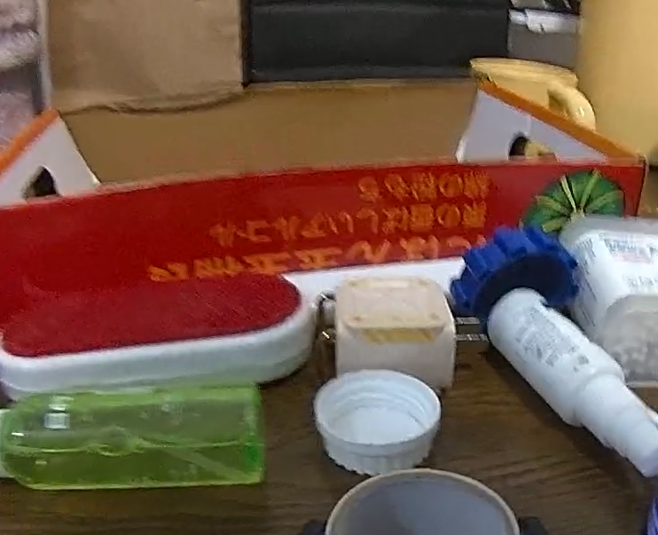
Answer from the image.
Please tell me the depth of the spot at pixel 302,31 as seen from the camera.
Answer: ~602 millimeters.
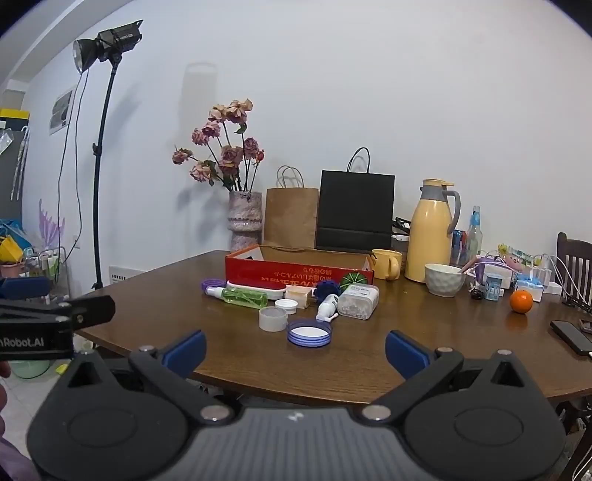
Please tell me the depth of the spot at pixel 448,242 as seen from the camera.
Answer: ~721 millimeters.
